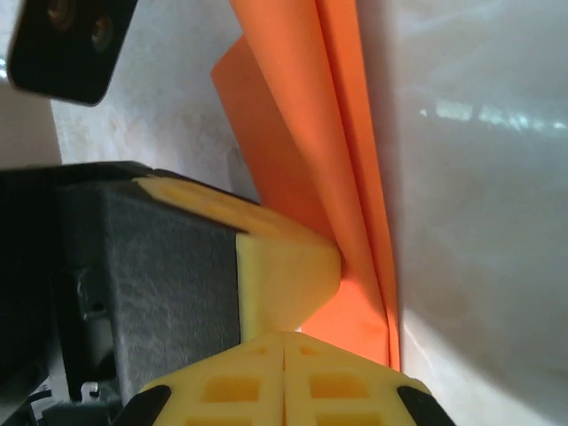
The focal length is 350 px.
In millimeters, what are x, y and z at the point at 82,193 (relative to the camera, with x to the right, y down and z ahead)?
(-51, -6, 87)

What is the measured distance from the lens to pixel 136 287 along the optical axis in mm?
87

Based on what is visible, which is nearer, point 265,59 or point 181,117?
point 265,59

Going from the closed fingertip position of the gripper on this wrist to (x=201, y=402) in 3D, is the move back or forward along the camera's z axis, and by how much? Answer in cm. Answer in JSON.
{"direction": "back", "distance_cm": 3.4}

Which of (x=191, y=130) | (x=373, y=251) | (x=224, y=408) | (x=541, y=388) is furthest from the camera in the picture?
(x=191, y=130)

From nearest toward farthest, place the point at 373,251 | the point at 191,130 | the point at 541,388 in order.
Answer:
the point at 541,388 → the point at 373,251 → the point at 191,130

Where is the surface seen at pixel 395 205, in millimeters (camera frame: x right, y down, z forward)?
(30, -3, 94)

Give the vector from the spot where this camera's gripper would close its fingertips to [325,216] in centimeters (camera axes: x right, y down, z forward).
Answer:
(1.2, -3.5, 1.9)

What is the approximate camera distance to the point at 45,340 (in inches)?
3.49

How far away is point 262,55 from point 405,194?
0.052 m

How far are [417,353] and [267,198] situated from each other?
71mm

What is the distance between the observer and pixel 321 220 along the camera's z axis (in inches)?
4.46

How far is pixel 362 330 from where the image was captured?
11.0 cm

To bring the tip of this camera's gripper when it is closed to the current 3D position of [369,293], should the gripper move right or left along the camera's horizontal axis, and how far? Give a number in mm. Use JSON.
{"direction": "right", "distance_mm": 24}

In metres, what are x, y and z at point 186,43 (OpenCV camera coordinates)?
(-0.041, -0.073, 0.147)

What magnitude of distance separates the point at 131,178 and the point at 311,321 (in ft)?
0.257

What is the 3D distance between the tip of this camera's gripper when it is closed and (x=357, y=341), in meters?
0.030

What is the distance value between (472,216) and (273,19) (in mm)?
67

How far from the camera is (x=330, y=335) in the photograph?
0.121m

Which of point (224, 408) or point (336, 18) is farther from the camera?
point (336, 18)

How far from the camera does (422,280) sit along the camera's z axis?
0.093 m

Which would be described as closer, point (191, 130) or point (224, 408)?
point (224, 408)

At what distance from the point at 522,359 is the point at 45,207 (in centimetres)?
12.0

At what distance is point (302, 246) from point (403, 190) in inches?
1.20

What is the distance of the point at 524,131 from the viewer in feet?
0.229

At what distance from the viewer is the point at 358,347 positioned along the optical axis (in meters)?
0.113

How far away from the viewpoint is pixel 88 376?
0.094 metres
